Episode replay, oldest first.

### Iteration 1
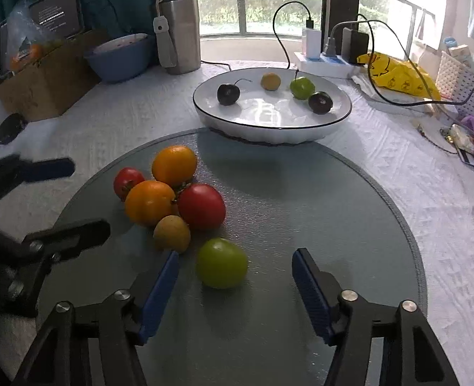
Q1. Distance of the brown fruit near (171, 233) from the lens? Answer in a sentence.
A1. The brown fruit near (171, 233) sits about 0.127 m away.

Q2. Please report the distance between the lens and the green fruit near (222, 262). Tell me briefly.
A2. 0.111 m from the camera.

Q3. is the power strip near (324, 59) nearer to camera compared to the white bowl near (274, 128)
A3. no

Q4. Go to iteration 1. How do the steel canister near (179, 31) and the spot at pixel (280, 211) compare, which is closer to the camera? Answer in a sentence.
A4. The spot at pixel (280, 211) is nearer the lens.

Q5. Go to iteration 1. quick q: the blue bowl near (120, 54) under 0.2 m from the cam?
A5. no


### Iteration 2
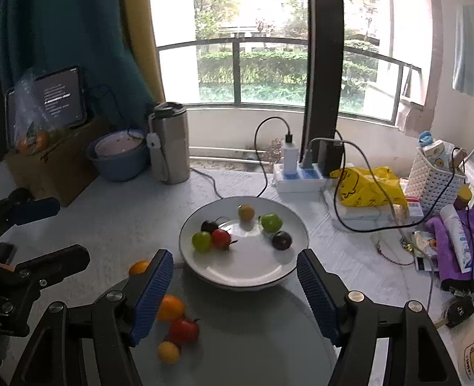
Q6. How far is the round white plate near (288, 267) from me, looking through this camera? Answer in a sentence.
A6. That's 0.258 m.


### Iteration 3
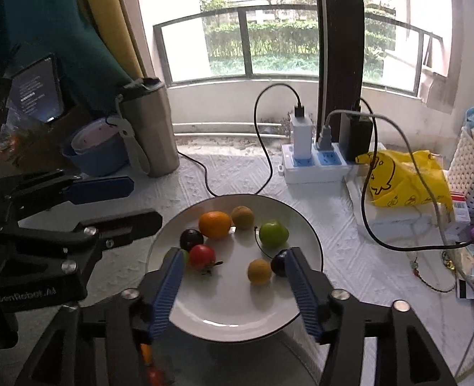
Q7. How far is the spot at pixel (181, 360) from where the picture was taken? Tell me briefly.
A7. Close to 0.155 m.

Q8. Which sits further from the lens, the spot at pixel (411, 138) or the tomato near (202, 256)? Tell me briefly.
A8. The spot at pixel (411, 138).

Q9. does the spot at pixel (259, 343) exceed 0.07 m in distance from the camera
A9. yes

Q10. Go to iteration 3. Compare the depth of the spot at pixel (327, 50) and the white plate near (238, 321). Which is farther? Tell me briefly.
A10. Looks like the spot at pixel (327, 50).

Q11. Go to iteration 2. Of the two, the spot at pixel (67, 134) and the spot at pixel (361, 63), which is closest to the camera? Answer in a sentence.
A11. It looks like the spot at pixel (67, 134) is nearer.

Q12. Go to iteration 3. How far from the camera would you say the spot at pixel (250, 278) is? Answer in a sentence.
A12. The camera is 0.198 m from the spot at pixel (250, 278).

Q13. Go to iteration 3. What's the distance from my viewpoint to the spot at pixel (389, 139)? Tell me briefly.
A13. 1.531 m or so.

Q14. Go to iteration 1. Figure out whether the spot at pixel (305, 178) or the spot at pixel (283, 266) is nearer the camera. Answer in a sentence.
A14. The spot at pixel (283, 266) is the nearer one.

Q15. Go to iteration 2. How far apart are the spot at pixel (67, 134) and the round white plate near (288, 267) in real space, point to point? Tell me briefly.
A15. roughly 0.521 m

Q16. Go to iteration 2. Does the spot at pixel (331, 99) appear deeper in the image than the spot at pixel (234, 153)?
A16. no

